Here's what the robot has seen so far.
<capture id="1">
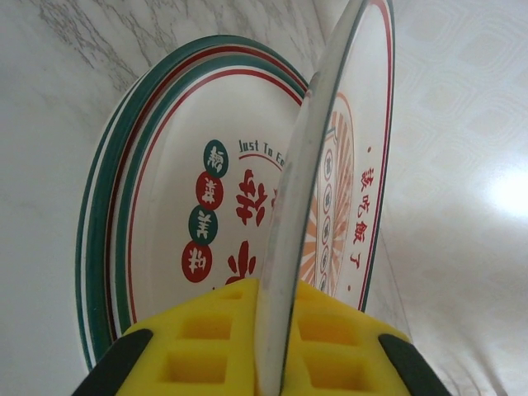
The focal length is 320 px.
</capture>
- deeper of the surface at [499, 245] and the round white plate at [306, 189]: The surface at [499, 245].
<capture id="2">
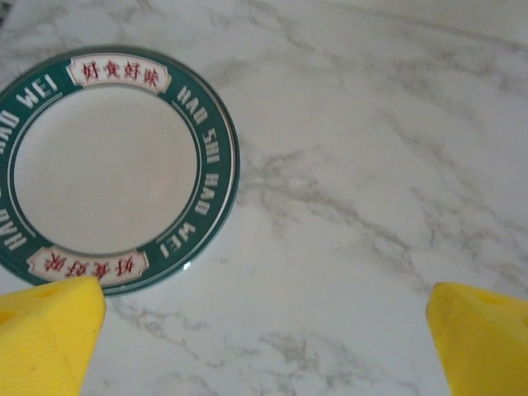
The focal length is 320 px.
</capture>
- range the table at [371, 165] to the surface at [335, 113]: 2 in.
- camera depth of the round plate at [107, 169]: 10 in.
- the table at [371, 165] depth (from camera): 12 in.
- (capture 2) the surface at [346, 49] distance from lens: 13 in.
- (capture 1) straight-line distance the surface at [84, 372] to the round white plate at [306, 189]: 4 in.
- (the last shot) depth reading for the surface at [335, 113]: 12 in.
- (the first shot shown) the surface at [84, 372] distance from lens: 4 in.
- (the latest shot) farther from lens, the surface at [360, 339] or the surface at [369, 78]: The surface at [369, 78].
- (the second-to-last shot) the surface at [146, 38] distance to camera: 6 in.
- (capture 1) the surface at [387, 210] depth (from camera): 15 in.
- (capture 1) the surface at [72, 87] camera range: 4 in.
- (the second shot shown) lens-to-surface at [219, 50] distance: 12 in.
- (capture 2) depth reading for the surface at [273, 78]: 12 in.
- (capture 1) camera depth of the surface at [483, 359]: 18 in.
